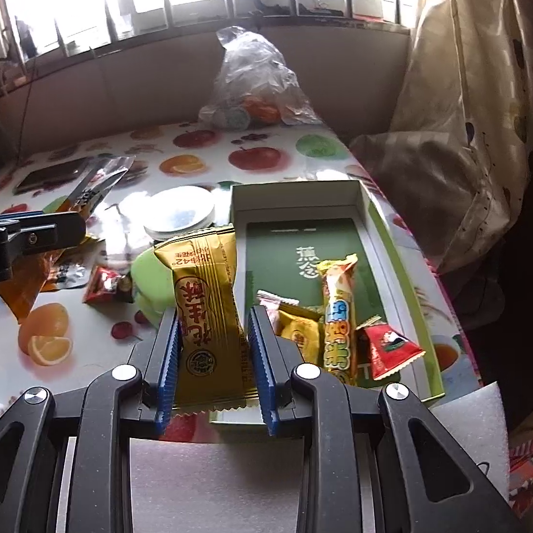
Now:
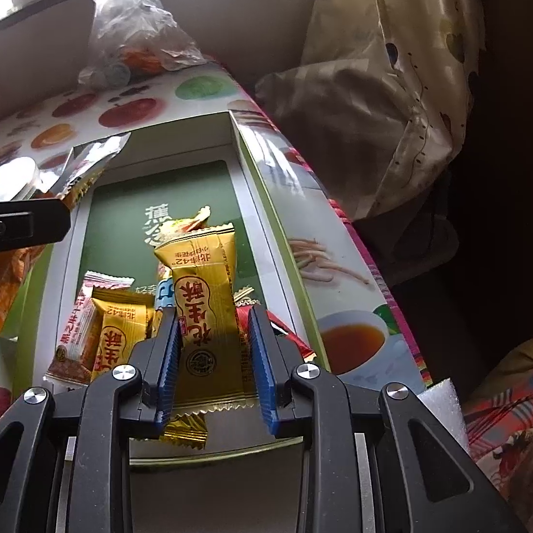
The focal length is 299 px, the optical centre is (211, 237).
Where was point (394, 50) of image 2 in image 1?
[472, 129]
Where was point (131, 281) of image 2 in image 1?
[297, 302]
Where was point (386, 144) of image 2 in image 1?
[456, 211]
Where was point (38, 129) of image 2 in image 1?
[163, 155]
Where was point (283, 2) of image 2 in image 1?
[379, 69]
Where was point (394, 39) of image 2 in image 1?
[472, 119]
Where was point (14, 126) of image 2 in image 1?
[131, 145]
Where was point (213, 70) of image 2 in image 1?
[325, 131]
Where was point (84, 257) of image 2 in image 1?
[248, 279]
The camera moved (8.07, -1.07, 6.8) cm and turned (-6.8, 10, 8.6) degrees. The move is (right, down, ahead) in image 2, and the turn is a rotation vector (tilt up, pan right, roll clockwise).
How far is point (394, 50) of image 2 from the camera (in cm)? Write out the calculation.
In image 1: (472, 129)
Lens distortion: too large to triangulate
Estimated depth ≈ 34.1 cm
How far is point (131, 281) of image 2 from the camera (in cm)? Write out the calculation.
In image 1: (297, 302)
Lens distortion: small
Corrected for the turn = (297, 302) rotated by (6.8, -10, -8.6) degrees = (248, 255)
Shift in x = 248 − 131 = 117 px
Pixels from centre = 248 − 211 = 37 px
Depth = (focal length × move right − pixels from centre × move ahead) / shift = (299 × 8.07 − 37 × 6.8) / 117 = (2412.93 − 251.6) / 117 = 2161.33 / 117 = 18.5 cm
